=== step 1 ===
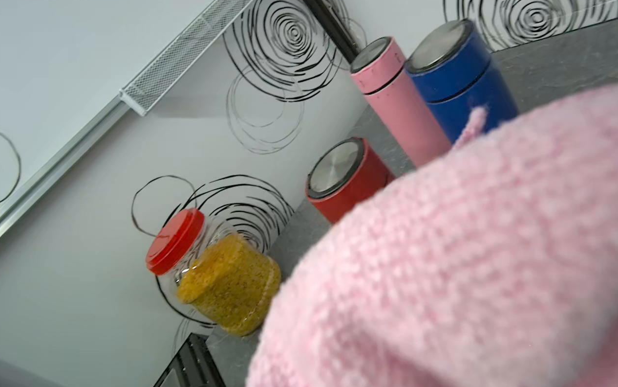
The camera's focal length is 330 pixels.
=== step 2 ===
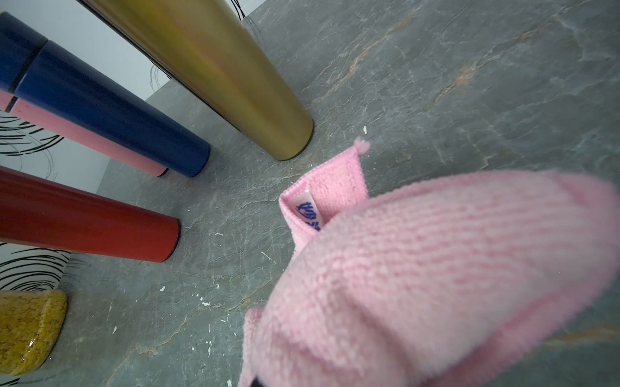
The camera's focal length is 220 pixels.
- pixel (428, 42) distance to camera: 206 mm
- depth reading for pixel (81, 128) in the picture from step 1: 595 mm
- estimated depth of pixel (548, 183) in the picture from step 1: 42 mm
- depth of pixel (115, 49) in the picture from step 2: 593 mm
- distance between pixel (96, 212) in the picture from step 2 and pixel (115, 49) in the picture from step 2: 591 mm
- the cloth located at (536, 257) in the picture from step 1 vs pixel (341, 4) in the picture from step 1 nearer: the cloth located at (536, 257) in the picture from step 1
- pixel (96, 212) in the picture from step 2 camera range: 244 mm
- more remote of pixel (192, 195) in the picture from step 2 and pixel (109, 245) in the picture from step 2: pixel (192, 195) in the picture from step 2
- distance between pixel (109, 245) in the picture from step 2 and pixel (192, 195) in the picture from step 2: 113 mm
